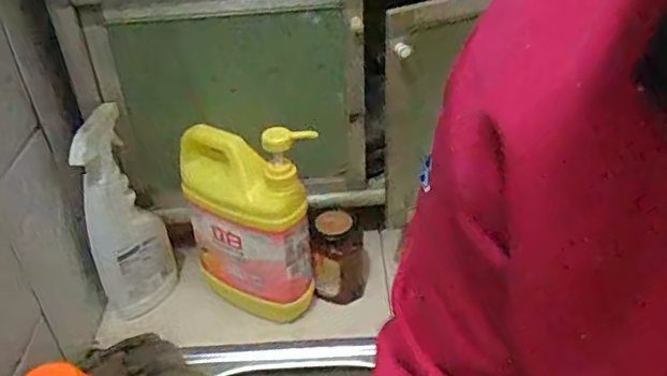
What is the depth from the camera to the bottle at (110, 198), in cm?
71.6
